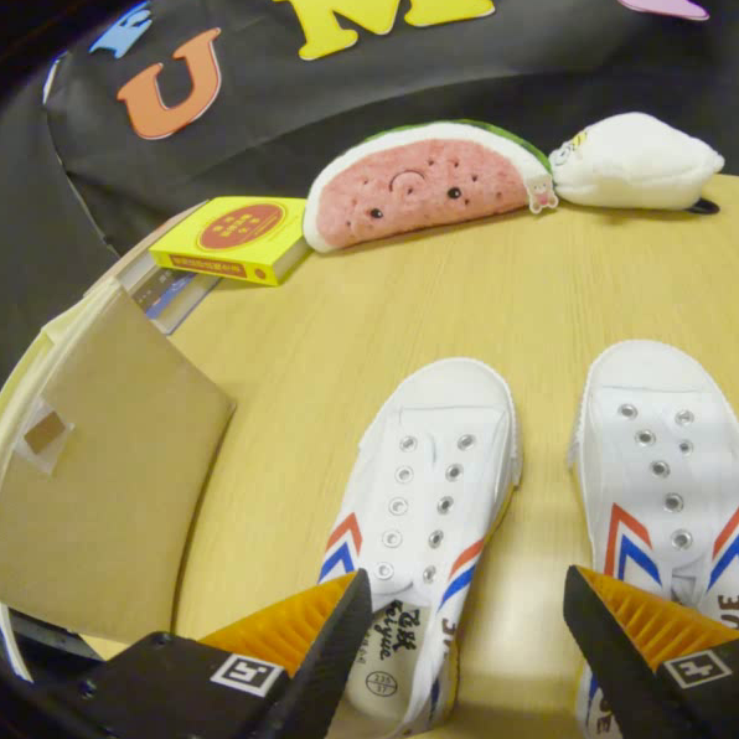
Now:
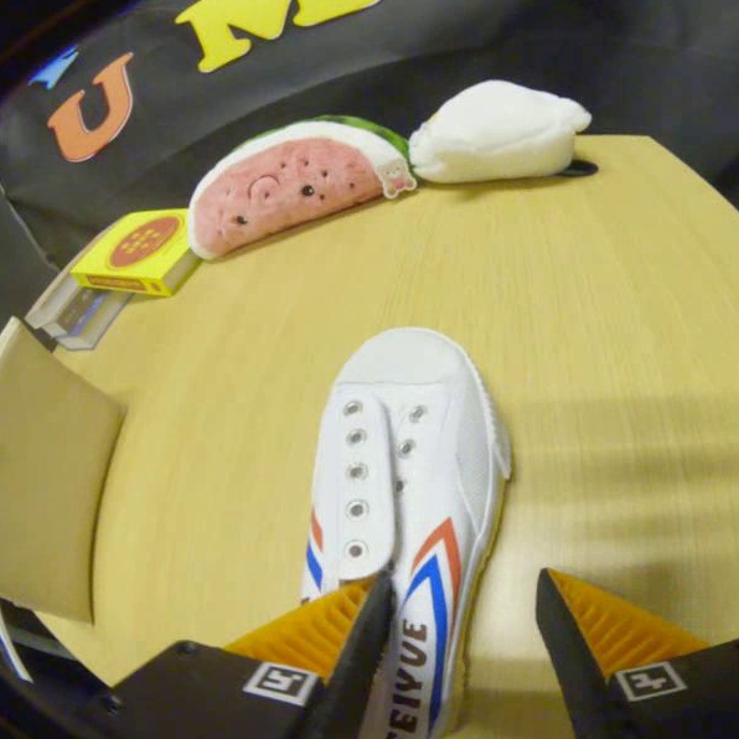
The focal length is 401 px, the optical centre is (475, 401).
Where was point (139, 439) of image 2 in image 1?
[255, 436]
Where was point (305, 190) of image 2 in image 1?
[452, 192]
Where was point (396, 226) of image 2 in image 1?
[550, 241]
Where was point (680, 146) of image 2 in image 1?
out of view
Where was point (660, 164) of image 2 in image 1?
out of view
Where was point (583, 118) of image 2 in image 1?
[718, 160]
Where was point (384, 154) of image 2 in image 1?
[532, 168]
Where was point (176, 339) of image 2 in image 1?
[296, 330]
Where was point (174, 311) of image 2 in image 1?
[283, 303]
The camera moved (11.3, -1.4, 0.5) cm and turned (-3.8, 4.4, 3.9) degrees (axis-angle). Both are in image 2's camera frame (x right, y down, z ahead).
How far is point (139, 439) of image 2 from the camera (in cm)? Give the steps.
In image 1: (255, 436)
Lens distortion: too large to triangulate
Depth ≈ 26.6 cm
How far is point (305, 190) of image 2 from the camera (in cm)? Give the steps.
In image 1: (452, 192)
Lens distortion: too large to triangulate
Depth ≈ 34.7 cm
